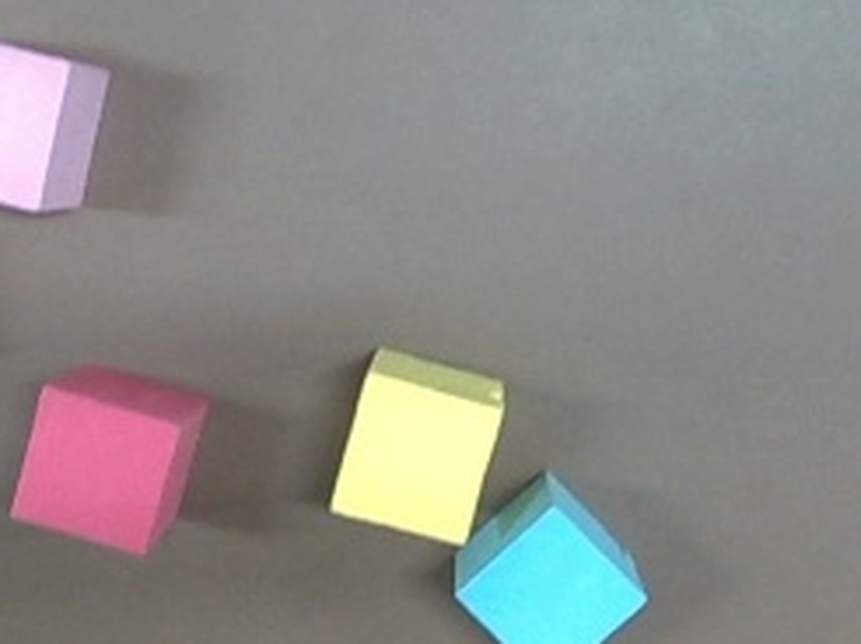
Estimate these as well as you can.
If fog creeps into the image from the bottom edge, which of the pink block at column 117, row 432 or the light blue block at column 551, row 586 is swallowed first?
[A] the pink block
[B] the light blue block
B
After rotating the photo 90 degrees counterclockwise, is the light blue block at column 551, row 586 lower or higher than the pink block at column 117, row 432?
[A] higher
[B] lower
A
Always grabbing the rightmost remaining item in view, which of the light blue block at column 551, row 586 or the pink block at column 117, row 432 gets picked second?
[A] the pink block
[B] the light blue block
A
